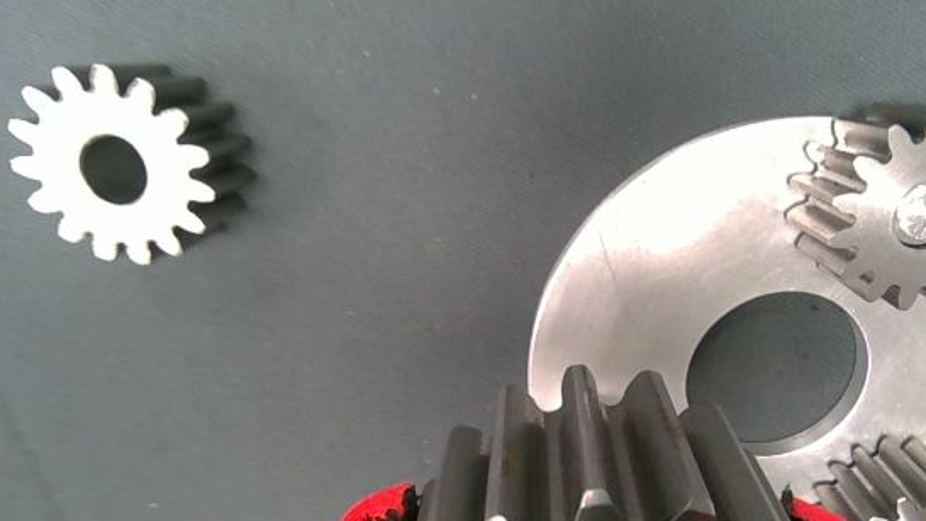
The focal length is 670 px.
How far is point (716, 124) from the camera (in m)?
0.163
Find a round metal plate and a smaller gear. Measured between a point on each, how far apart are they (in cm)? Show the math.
Round metal plate: at (692, 238), depth ~ 16.6 cm
Smaller gear: at (903, 212), depth ~ 13.9 cm
Gap across the image ~ 3.8 cm
Depth gap = 16.6 - 13.9 = 2.7 cm
Distance = sqrt(gap across the image**2 + depth gap**2) = sqrt(3.8**2 + 2.7**2) = 4.7 cm
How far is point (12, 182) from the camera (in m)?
0.166
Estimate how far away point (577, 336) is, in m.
0.177
